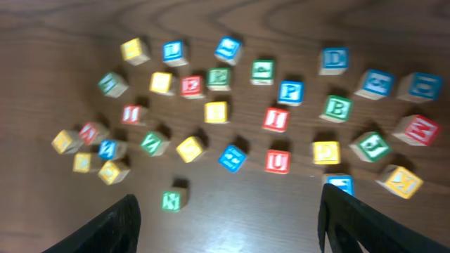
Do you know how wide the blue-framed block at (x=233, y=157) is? 3.2 cm.
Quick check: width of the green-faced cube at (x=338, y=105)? 3.3 cm.
